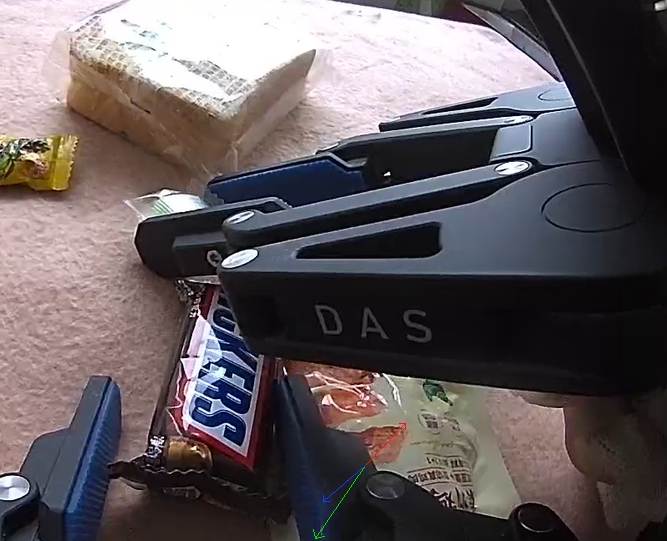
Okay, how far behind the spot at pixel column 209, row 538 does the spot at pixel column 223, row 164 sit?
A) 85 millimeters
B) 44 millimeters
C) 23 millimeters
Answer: A
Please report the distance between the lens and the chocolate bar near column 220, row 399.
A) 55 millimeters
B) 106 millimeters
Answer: B
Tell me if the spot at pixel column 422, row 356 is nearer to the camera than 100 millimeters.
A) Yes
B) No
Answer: A
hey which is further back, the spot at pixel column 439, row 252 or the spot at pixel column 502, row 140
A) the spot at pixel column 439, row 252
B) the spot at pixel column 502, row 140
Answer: B
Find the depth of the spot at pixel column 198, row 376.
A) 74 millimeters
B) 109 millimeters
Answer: B
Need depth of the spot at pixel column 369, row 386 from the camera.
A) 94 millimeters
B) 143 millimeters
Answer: B
